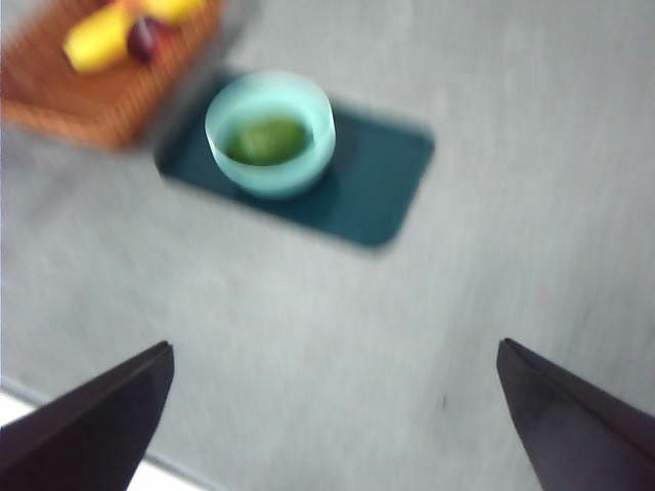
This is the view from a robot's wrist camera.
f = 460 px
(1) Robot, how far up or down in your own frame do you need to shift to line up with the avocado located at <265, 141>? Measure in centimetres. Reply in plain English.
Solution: That's 0.5 centimetres up, gripper frame.
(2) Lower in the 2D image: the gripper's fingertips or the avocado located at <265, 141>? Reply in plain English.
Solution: The gripper's fingertips are lower in the 2D image.
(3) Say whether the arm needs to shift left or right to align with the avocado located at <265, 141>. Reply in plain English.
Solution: Left, judging by the image.
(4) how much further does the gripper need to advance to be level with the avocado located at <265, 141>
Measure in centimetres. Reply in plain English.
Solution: 33.5 centimetres forward.
